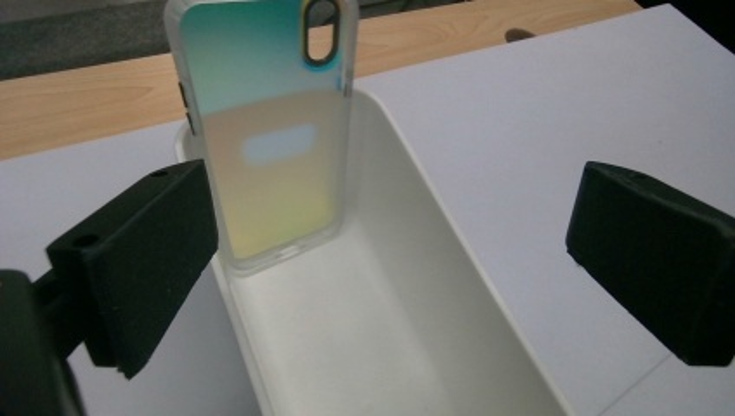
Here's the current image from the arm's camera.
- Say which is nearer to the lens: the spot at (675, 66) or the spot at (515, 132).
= spot at (515, 132)
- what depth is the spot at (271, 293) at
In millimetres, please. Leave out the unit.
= 222
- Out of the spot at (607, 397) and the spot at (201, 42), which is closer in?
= spot at (201, 42)
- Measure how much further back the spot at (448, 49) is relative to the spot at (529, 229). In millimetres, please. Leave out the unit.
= 128
